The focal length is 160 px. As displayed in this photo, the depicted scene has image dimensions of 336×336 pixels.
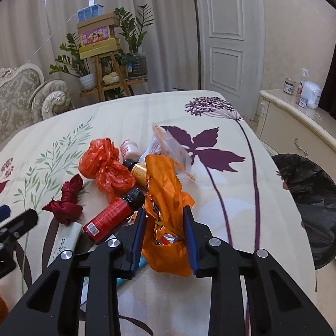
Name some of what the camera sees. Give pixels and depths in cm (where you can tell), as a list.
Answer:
- yellow bottle (139,172): 17.5 cm
- crumpled orange plastic bag (107,165): 17.2 cm
- red bottle (112,217): 14.0 cm
- cream cabinet (304,134)
- sofa (1,108)
- orange foil wrapper (164,191): 9.9 cm

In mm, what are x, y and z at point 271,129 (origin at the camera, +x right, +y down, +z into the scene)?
(648, -246, 825)

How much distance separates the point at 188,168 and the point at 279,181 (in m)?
0.123

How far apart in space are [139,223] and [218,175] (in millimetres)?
123

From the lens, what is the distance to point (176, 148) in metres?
0.172

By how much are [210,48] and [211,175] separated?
2.042 meters

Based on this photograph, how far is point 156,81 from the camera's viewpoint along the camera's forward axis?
5.826 feet

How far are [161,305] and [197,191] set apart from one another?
12.4 centimetres

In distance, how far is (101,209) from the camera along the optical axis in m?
0.168

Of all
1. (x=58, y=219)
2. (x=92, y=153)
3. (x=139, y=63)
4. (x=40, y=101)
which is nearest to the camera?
(x=58, y=219)

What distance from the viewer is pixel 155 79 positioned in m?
1.753

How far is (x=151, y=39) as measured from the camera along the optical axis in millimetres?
1355

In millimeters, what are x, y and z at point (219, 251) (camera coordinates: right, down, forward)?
(26, 40, 67)

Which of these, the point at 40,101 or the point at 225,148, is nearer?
the point at 225,148

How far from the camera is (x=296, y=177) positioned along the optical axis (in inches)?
12.54

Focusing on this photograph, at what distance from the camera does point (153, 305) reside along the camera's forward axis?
9.5cm

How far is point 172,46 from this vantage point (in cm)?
154.4

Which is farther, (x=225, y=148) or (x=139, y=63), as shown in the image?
(x=139, y=63)
